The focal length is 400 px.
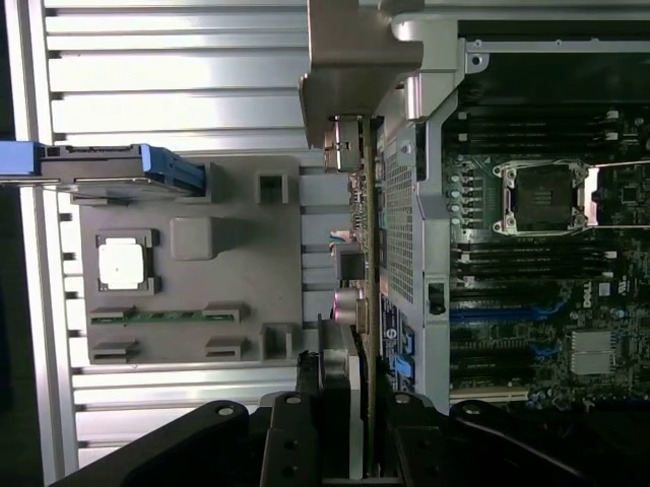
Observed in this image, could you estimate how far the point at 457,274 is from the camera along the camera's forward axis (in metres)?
0.40

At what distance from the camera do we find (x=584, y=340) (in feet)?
1.33

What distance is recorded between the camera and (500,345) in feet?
1.34

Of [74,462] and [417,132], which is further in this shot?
[74,462]

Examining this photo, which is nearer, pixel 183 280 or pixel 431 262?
pixel 431 262

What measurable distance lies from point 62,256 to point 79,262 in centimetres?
1.9

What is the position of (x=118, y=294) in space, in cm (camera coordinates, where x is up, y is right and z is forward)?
(-4.6, -20.2, 39.0)

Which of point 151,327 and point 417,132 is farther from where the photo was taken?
point 151,327

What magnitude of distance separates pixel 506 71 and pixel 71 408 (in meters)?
0.51

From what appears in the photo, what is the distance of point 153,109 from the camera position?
1.315 ft

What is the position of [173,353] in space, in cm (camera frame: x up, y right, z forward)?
(-10.9, -15.5, 40.9)

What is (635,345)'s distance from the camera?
1.360 feet

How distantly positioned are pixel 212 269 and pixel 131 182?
16.3 cm

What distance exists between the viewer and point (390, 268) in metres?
0.35

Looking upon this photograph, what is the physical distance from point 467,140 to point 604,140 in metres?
0.14

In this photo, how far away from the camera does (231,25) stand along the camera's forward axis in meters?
0.40

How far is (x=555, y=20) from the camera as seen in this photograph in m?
0.24

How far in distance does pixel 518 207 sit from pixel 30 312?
20.09 inches

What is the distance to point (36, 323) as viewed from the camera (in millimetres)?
410

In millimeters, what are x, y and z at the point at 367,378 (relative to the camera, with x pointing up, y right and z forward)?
(-39, 13, 120)

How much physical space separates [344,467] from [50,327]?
0.42m
